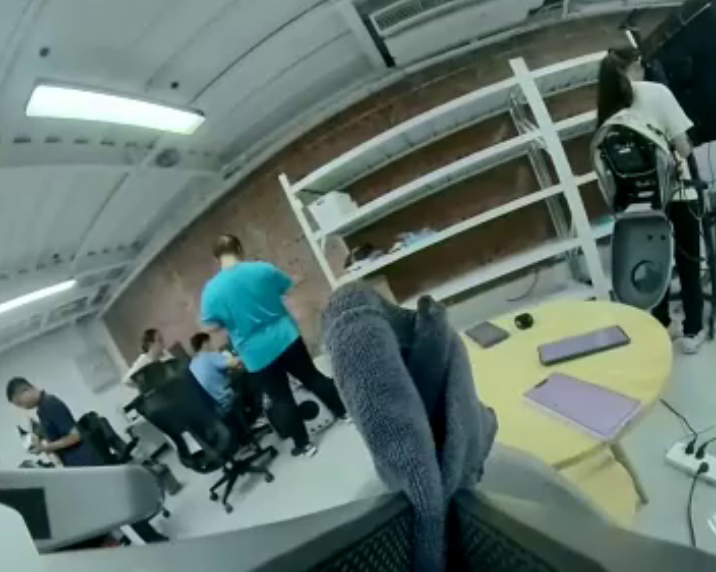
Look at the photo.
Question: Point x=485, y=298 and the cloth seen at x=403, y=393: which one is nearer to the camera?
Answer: The cloth seen at x=403, y=393

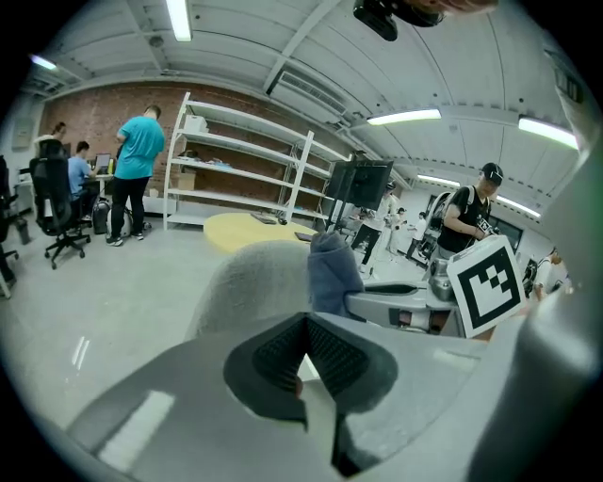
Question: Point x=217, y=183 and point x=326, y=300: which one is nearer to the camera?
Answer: Point x=326, y=300

